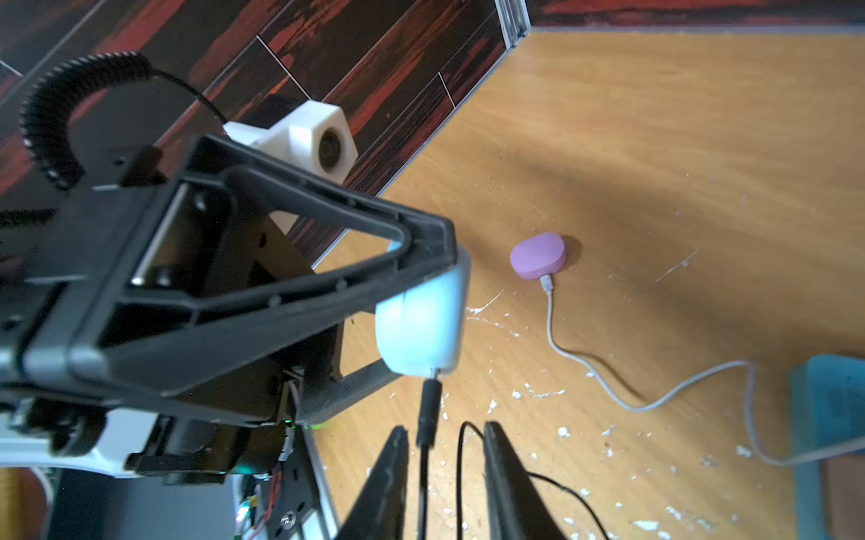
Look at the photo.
<question>TCP to the pale-blue headset case at (x=421, y=322), side/vertical/depth components?</question>
<answer>left by 0.5 cm; up by 3.6 cm; forward by 0.8 cm</answer>
